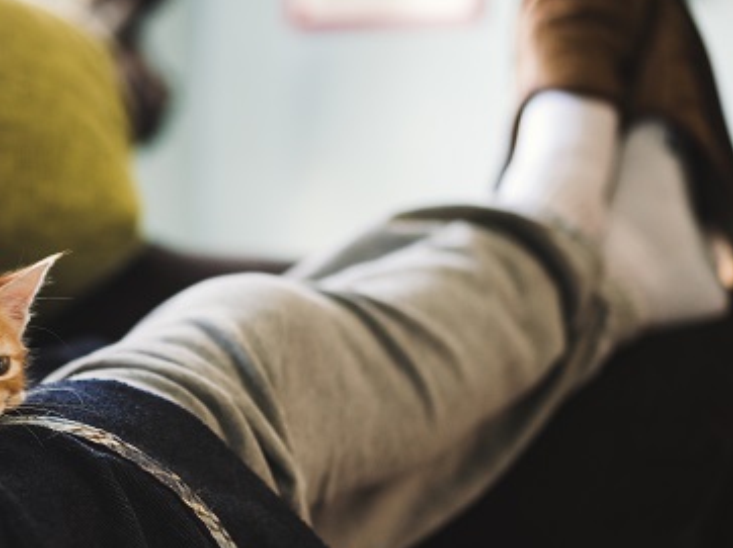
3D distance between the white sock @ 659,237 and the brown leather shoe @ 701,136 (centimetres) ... 9.3
